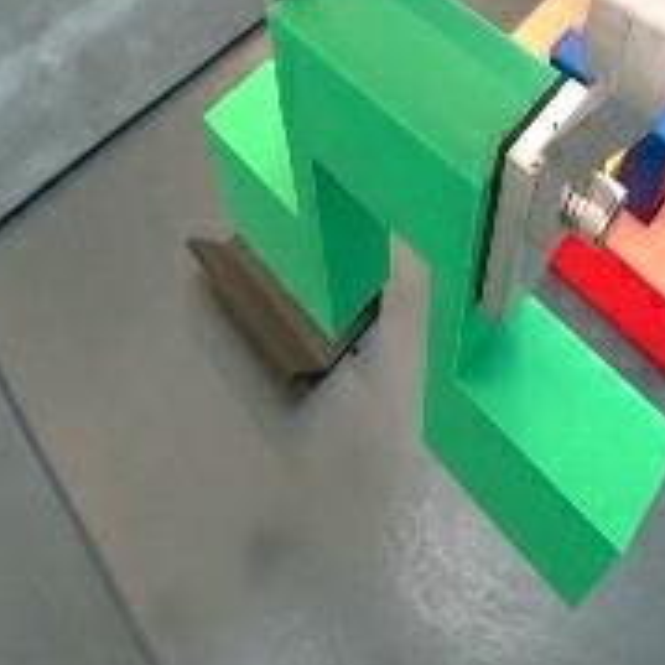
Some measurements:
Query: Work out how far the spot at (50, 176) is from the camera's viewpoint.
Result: Close to 512 mm.
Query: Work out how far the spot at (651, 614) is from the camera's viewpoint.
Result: Close to 349 mm.
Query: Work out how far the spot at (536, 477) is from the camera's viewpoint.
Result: Close to 143 mm.
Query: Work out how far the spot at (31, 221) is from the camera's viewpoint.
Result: Close to 501 mm.
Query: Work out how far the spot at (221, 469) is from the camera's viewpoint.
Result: Close to 406 mm.
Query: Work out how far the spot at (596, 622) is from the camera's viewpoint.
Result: Close to 350 mm.
